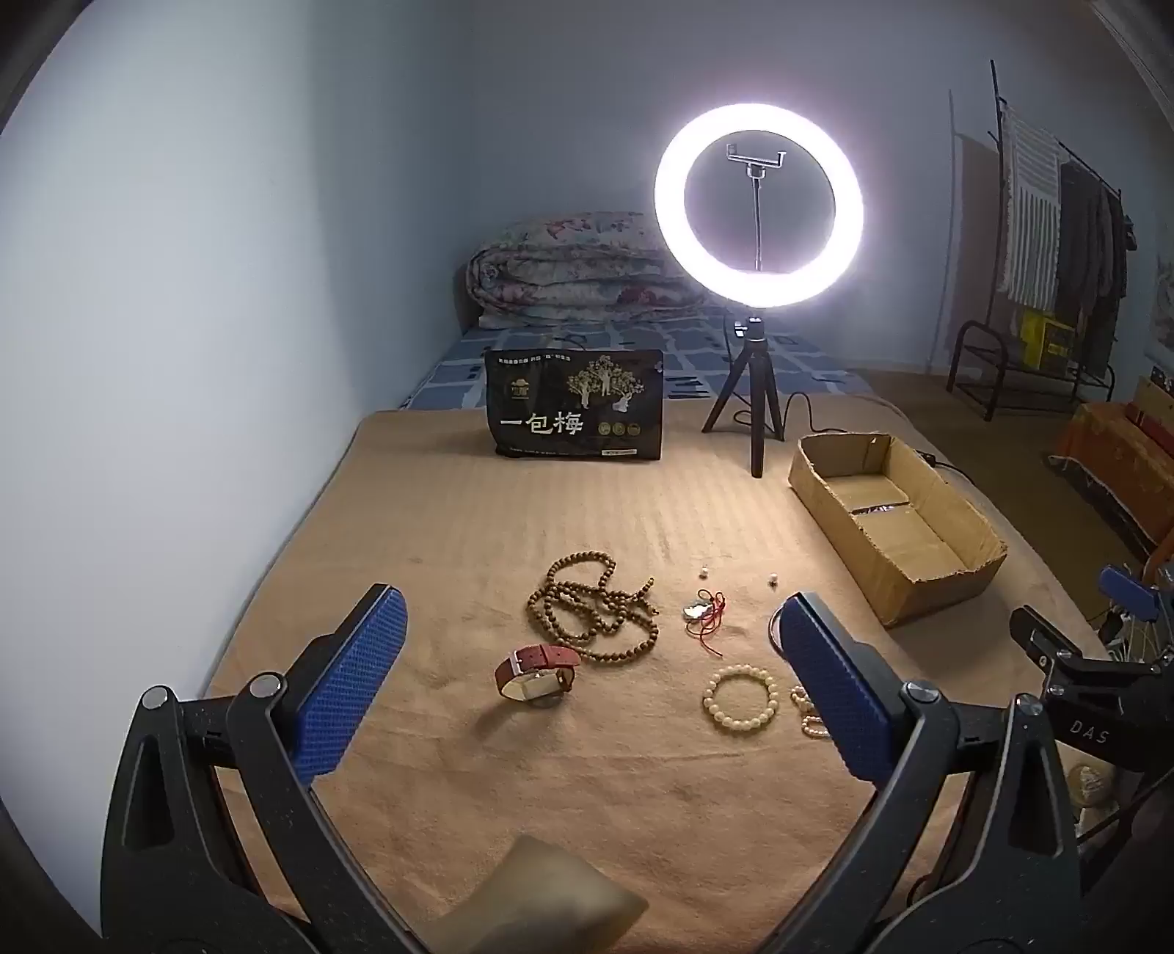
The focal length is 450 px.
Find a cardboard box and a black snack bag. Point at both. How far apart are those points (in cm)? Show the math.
Cardboard box: pixel (915, 544), depth ≈ 41.7 cm
Black snack bag: pixel (552, 402), depth ≈ 59.7 cm
Offset in the image plane ≈ 46.0 cm
Depth offset = 59.7 - 41.7 = 18.0 cm
Distance = √(offset in the image plane² + depth offset²) = √(46.0² + 18.0²) = 49.4 cm
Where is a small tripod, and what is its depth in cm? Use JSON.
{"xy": [764, 392], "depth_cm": 56.1}
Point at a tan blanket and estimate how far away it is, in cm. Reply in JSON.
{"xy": [719, 826], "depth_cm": 21.6}
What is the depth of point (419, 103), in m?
0.787
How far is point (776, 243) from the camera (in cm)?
47.4
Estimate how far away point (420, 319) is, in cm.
96.2
